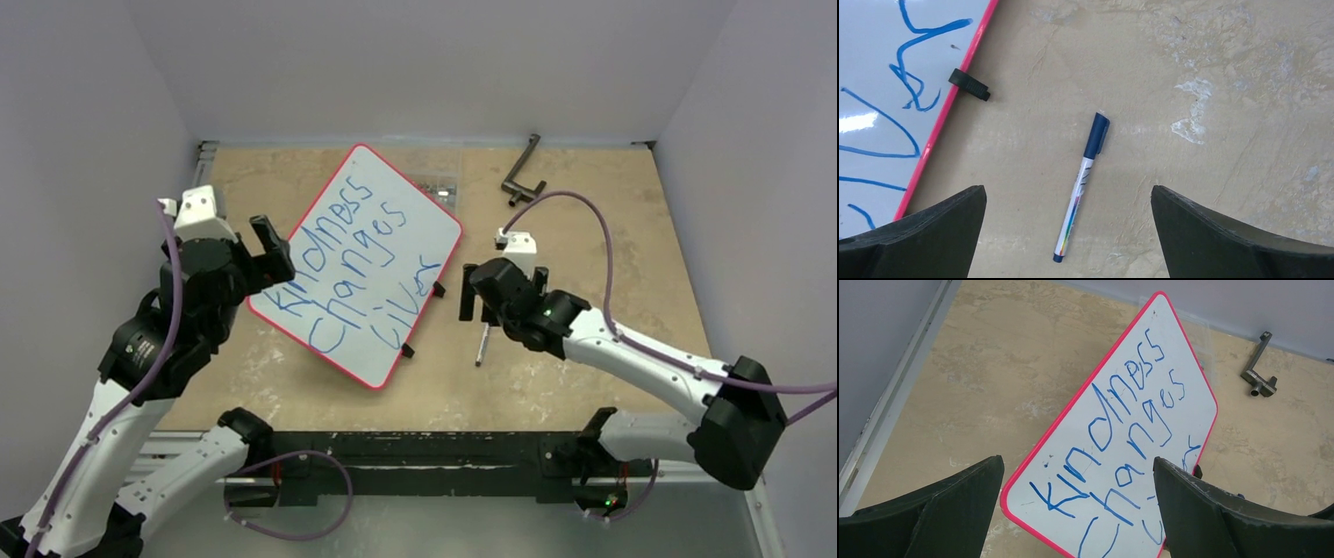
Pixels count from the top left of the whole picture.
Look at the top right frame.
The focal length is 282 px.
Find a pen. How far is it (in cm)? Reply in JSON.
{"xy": [1081, 186], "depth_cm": 26.0}
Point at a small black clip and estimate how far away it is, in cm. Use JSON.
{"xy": [968, 85], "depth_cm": 23.7}
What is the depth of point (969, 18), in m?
0.233
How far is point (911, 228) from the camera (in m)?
0.083
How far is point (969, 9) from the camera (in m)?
0.232
